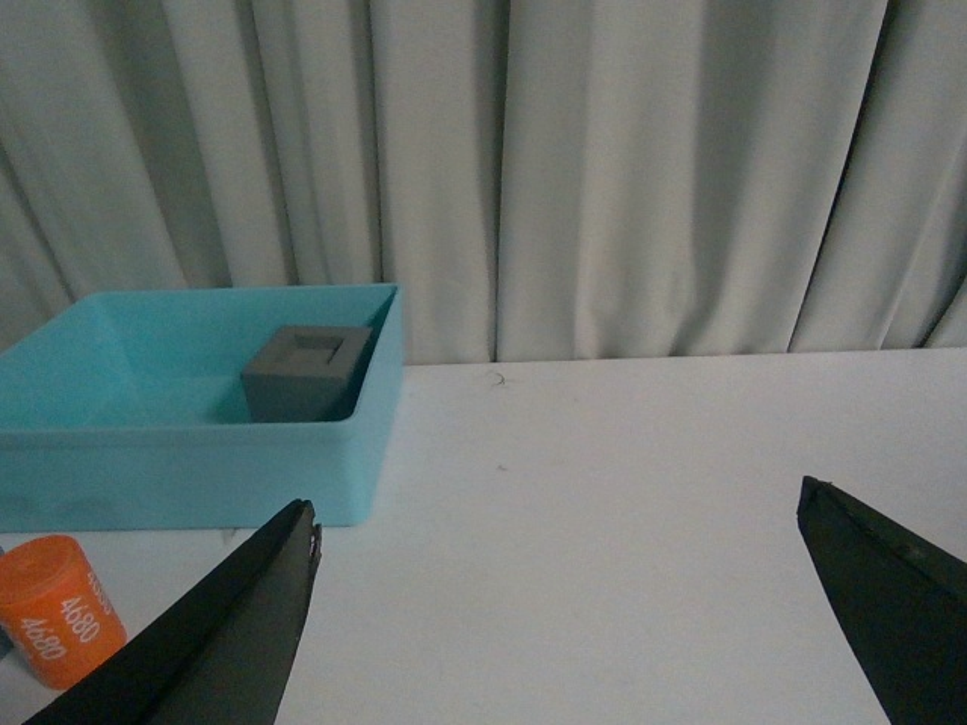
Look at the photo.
if the hand moves 0.06 metres straight ahead, does it still fall short of the orange cylinder located at (53, 604)
True or false?
True
In 3D, how far are the fingertips from the boxed cube located at (302, 378)? In m, please. Round it. Reply in plain English.
Straight-line range from the fingertips to the boxed cube located at (302, 378): 0.41 metres.
Which way should I jog the tool to line it up with the orange cylinder located at (53, 604), left or right? Reply in plain English.
Relative to my fingers, the orange cylinder located at (53, 604) is on my left.
Quick one: in the hand's frame, is the orange cylinder located at (53, 604) up or down from the tool line, and how far? In m, please. Round it. Reply in plain English.
In the gripper's frame, the orange cylinder located at (53, 604) sits relative to its pointing line, up or down, at 0.20 metres down.
